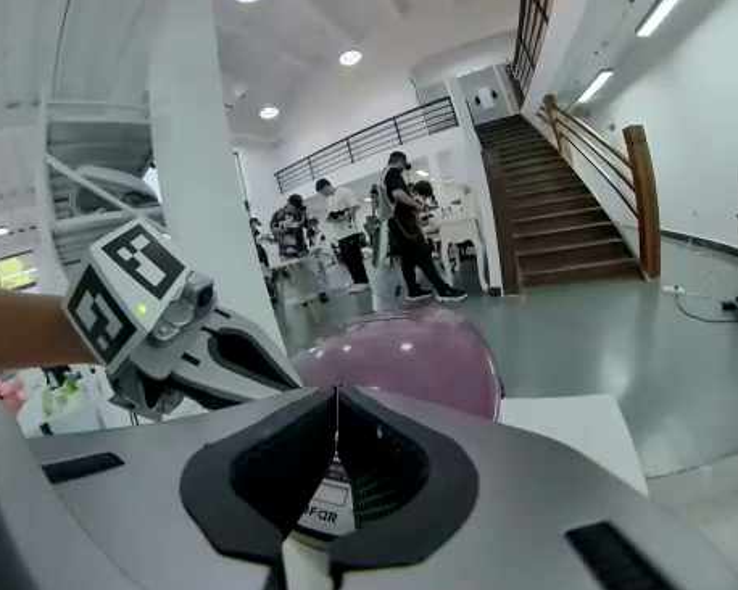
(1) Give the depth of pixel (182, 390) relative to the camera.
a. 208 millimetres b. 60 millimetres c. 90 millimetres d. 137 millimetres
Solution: d
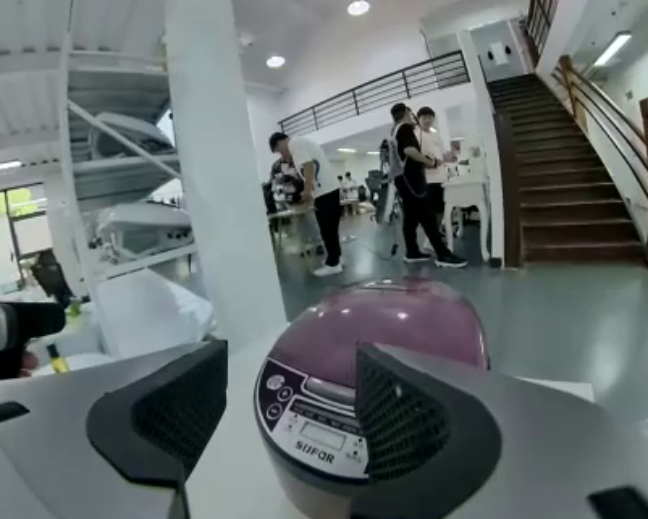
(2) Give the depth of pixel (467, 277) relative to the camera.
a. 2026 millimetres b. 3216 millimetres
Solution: a
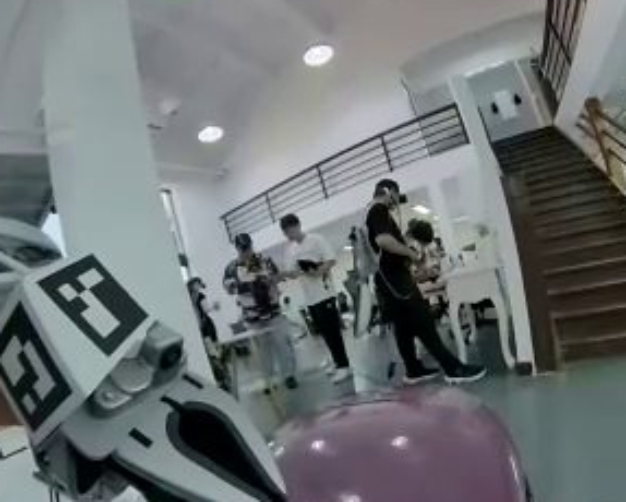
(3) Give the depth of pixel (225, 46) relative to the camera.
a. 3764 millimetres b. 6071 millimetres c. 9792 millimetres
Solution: b
